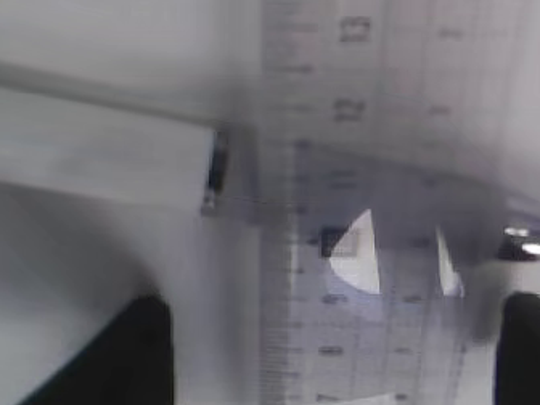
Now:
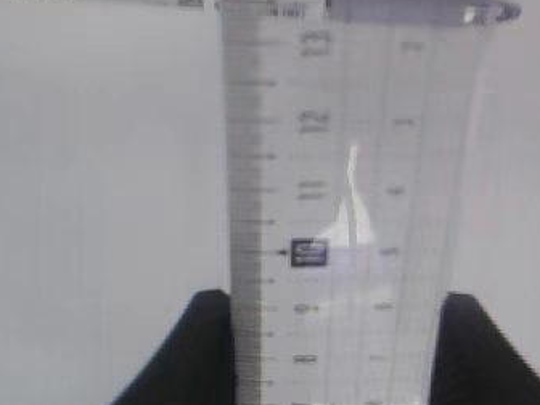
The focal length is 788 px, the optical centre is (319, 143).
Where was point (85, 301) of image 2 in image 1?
out of view
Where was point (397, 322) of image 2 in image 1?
moved
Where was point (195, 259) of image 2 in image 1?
out of view
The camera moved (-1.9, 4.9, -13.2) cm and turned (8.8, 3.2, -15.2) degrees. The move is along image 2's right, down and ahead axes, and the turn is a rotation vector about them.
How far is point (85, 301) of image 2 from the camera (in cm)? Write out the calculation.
Match in image 1: out of view, so can't triangulate
Depth ≈ 26.5 cm
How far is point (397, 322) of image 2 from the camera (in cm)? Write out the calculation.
Match in image 1: it moved, so can't triangulate
Depth ≈ 11.3 cm
